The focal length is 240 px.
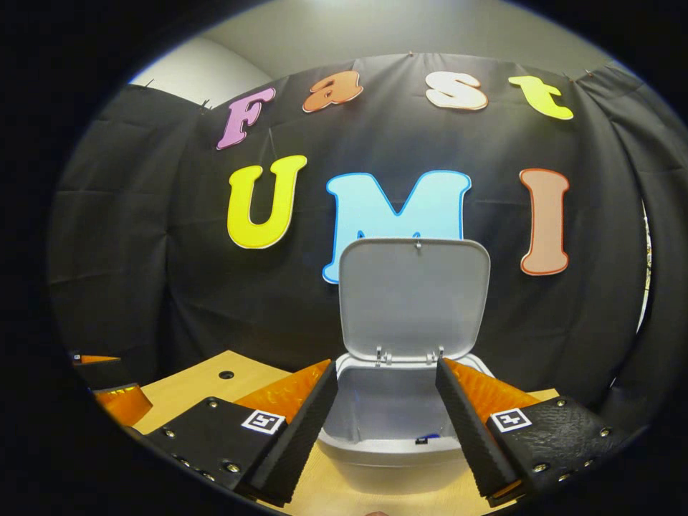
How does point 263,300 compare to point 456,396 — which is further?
point 263,300

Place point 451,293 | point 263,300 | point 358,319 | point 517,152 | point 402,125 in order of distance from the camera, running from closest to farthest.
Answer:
point 451,293, point 358,319, point 517,152, point 402,125, point 263,300

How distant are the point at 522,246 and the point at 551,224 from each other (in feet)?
0.36

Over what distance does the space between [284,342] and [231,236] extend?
0.41 metres

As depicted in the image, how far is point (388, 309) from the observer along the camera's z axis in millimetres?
279

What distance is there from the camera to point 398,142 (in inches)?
19.51

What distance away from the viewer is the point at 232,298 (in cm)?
69.9

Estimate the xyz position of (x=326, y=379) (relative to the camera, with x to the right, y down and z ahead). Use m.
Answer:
(-0.014, 0.082, 0.120)

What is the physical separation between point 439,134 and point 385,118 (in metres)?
0.16

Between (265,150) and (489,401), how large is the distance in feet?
2.67

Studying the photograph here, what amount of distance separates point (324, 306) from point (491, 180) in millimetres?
539

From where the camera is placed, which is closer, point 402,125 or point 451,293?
point 451,293

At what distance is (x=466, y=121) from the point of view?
43.1 cm

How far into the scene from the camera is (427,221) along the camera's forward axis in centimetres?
46.0

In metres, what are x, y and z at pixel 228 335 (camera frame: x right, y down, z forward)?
(-0.440, 0.311, 0.724)

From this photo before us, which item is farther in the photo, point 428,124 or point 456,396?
point 428,124

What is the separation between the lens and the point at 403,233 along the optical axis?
0.48 meters

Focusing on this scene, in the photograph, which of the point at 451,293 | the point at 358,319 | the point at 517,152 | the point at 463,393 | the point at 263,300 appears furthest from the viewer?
the point at 263,300

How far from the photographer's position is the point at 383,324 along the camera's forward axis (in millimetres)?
286

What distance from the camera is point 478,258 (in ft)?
0.80

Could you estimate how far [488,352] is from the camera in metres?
0.45

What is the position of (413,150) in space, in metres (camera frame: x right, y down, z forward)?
(0.157, -0.298, 0.482)

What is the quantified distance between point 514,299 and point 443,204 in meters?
0.31
